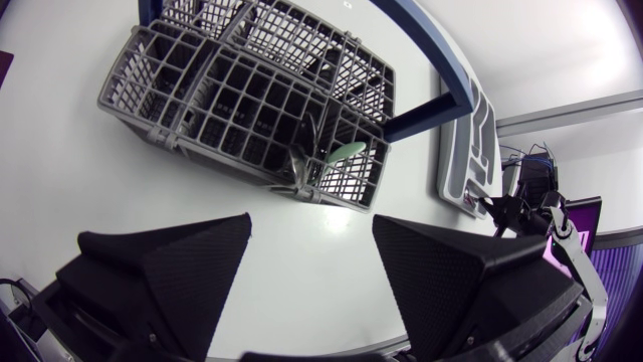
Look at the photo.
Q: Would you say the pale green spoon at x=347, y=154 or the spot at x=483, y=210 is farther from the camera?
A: the spot at x=483, y=210
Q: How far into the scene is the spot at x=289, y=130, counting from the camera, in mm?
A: 156 mm
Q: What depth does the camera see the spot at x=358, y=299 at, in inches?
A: 11.9 in
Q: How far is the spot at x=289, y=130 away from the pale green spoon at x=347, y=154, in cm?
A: 4.3 cm
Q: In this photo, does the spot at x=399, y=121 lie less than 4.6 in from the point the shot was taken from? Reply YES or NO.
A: NO
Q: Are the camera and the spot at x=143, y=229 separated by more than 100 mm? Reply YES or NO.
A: YES
